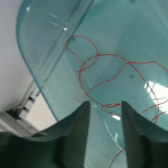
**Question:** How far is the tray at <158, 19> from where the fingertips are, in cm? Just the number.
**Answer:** 20.2

